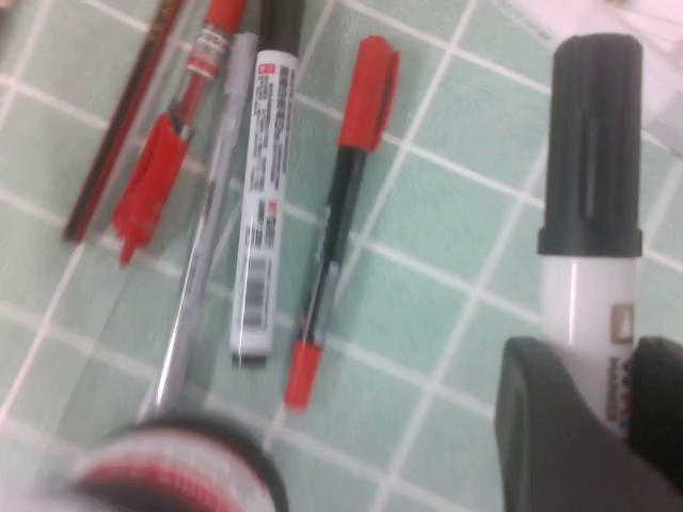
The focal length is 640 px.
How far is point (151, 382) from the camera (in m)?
0.248
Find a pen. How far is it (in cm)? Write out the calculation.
Pixel: (374, 85)
Edges: (302, 410), (383, 39)
Apparent size = sqrt((383 - 302)^2 + (410 - 39)^2) = 380 px
Physical size: about 14.4 cm
Depth = focal length * physical size / apparent size = 640 * 14.4 / 380 = 24.3 cm
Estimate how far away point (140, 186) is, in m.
0.238
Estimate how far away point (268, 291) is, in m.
0.235
